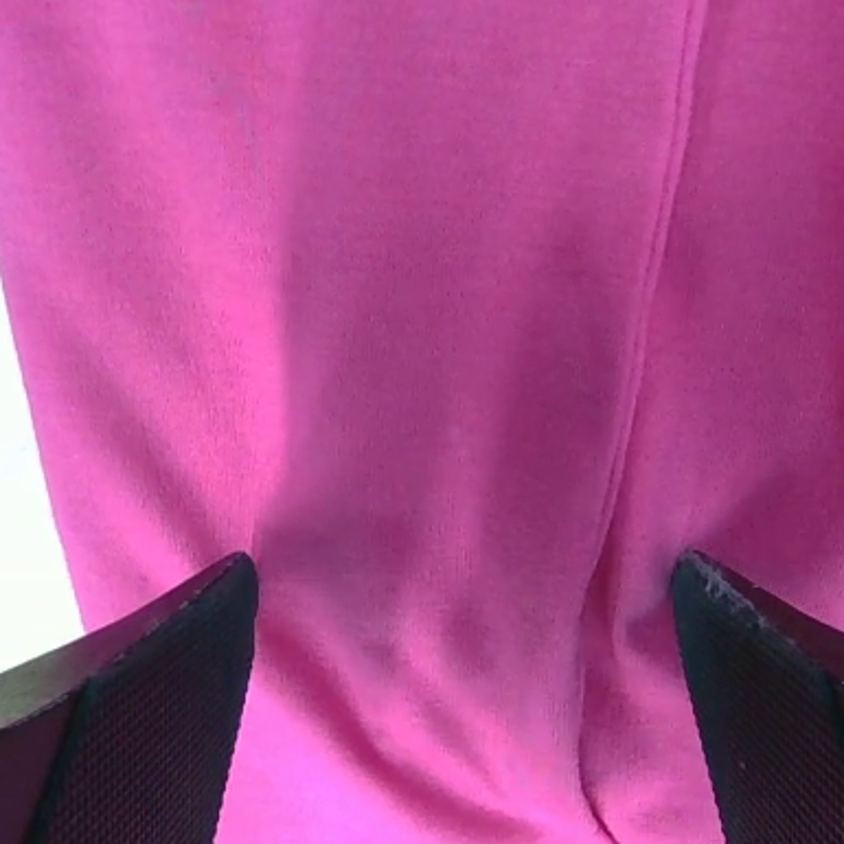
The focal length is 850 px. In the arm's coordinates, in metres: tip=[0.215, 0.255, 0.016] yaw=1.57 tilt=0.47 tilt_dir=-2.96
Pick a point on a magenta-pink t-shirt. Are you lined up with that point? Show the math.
Magenta-pink t-shirt: pixel (474, 281)
Going straight down, the gripper lands at: (466, 585)
Gap right in the picture ≈ 0.001 m
Gap up in the picture ≈ 0.053 m
Picture right, in the arm's axes = (cos(yaw), sin(yaw)) = (cos(1.57), sin(1.57)) = (0.001, 1.000)
Picture up, in the arm's axes = (-sin(yaw), cos(yaw)) = (-1.000, 0.001)
Move = gap right × picture right + gap up × picture up = 0.001 × (0.001, 1.000) + 0.053 × (-1.000, 0.001) = (-0.053, 0.001) m
Target = tip + move = (0.215, 0.255) + (-0.053, 0.001) = (0.162, 0.256) m
Distance to move = √((-0.053)² + 0.001²) = 0.053 m
Lined up (within 0.02 m)? 0.053 ≥ 0.02, so no
